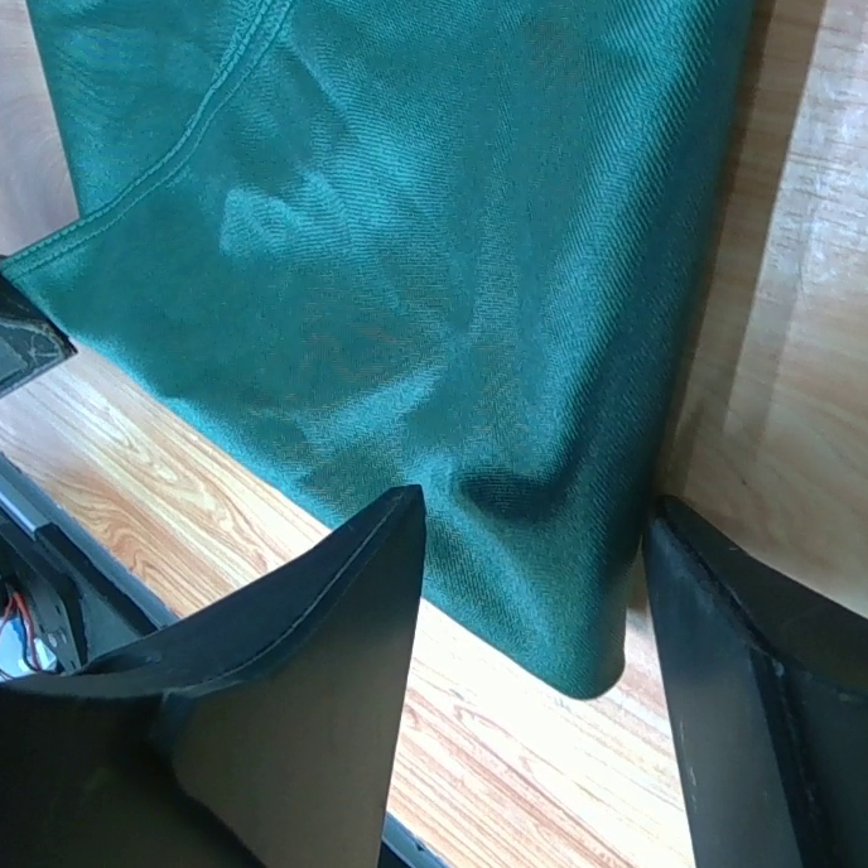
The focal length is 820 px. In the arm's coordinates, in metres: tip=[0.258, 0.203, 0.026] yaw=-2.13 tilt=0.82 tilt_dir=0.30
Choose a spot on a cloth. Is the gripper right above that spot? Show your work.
Cloth: at (394, 144)
Spot straight below the gripper: (549, 499)
Error right in the picture ≈ -0.044 m
Error up in the picture ≈ 0.061 m
Picture right, in the arm's axes = (cos(yaw), sin(yaw)) = (cos(-2.13), sin(-2.13)) = (-0.531, -0.848)
Picture up, in the arm's axes = (-sin(yaw), cos(yaw)) = (0.848, -0.531)
Move = error right × picture right + error up × picture up = -0.044 × (-0.531, -0.848) + 0.061 × (0.848, -0.531) = (0.075, 0.005) m
New position = tip + move = (0.258, 0.203) + (0.075, 0.005) = (0.333, 0.208) m
Distance to move = √(0.075² + 0.005²) = 0.075 m
Lined up (within 0.02 m)? 0.075 ≥ 0.02, so no
